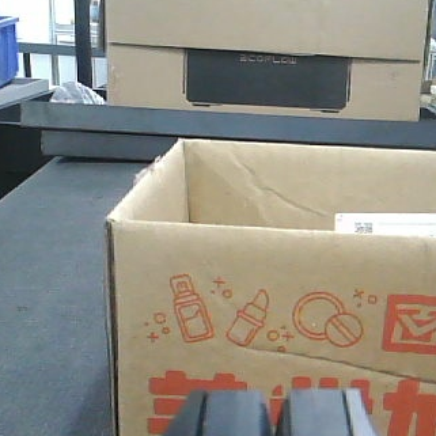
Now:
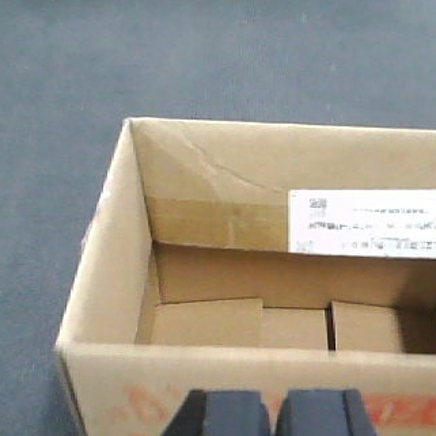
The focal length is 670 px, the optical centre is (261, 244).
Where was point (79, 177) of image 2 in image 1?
hidden
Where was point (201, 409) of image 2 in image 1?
on the gripper
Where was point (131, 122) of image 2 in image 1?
[183, 142]
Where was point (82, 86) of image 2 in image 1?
hidden
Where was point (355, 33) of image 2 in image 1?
hidden
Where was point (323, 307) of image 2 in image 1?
hidden
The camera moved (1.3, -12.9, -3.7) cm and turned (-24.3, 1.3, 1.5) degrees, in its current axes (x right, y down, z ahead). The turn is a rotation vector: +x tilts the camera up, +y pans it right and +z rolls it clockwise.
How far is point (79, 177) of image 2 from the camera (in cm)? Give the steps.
Match in image 1: hidden, so can't triangulate
Depth ≈ 54.5 cm
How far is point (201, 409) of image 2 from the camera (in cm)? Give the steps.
Match in image 1: it moves with the camera, so can't triangulate
Depth ≈ 9.7 cm
